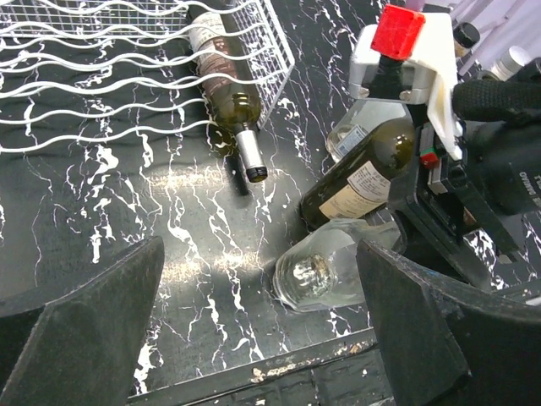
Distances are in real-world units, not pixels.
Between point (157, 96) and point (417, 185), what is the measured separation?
43.3 centimetres

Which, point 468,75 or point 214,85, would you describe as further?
point 468,75

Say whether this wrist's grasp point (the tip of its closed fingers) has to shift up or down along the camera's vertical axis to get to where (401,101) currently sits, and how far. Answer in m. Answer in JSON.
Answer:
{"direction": "up", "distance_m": 0.073}

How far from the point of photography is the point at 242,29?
0.506 m

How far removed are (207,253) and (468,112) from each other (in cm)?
33.7

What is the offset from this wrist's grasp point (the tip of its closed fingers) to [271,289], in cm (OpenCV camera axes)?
(1.2, 9.5, 29.6)

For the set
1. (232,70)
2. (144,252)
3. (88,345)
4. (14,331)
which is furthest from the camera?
(232,70)

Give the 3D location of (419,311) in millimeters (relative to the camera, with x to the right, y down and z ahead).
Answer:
(44, 30, 92)

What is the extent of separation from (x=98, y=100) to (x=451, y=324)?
513 mm

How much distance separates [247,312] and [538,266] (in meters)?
0.576

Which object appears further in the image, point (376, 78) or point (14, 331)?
point (376, 78)

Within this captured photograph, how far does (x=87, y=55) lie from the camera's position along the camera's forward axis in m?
0.489

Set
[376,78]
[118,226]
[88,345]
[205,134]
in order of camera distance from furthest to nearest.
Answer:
1. [205,134]
2. [118,226]
3. [376,78]
4. [88,345]

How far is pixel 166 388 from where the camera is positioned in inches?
14.50

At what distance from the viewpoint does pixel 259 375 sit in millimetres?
407

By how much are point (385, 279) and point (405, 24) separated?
110mm

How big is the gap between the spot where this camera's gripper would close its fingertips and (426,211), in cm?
9.8

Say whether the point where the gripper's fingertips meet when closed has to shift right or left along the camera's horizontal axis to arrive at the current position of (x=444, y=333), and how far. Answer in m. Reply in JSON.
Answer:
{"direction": "right", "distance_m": 0.046}

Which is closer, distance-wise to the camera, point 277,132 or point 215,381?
point 215,381

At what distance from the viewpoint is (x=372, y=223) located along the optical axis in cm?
53.7

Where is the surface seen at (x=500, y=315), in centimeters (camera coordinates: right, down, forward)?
(4.7, 2.2, 6.6)

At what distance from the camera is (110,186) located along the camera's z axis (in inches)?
16.90

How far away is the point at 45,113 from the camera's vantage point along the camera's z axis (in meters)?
0.436

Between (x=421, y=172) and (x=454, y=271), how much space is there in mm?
71

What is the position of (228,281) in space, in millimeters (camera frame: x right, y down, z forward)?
(-46, 98, 432)

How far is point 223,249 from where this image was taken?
445mm

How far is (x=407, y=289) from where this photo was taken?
0.329 ft
